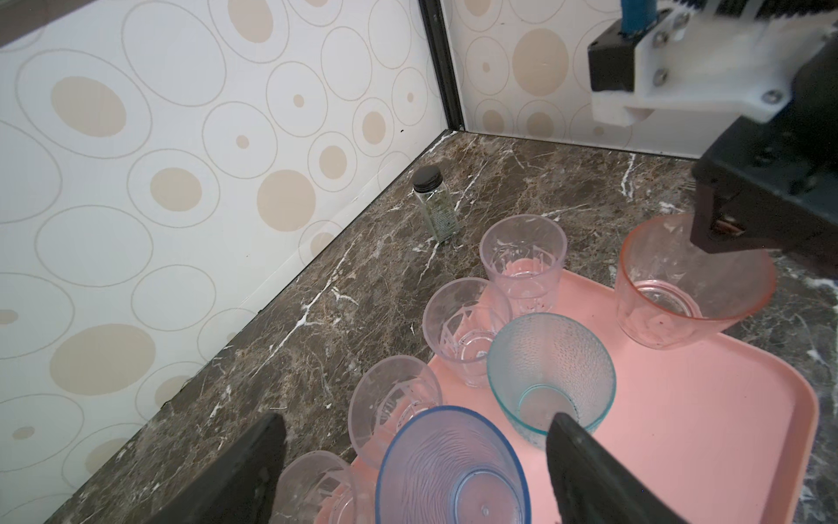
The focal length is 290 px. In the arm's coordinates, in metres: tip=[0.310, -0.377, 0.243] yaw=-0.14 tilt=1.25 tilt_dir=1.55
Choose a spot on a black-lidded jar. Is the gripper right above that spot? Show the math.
Black-lidded jar: at (432, 191)
Going straight down, the gripper lands at: (501, 514)
Error right in the image ≈ -0.016 m
Error up in the image ≈ 0.321 m
Image right, in the arm's axes = (cos(yaw), sin(yaw)) = (cos(-0.14), sin(-0.14)) = (0.990, -0.140)
Image up, in the arm's axes = (-sin(yaw), cos(yaw)) = (0.140, 0.990)
Move = error right × image right + error up × image up = -0.016 × (0.990, -0.140) + 0.321 × (0.140, 0.990) = (0.029, 0.320) m
Target = tip + move = (0.310, -0.377) + (0.029, 0.320) = (0.339, -0.057) m
Length of the move = √(0.029² + 0.320²) = 0.321 m
Lined up (within 0.02 m)? 0.321 ≥ 0.02, so no
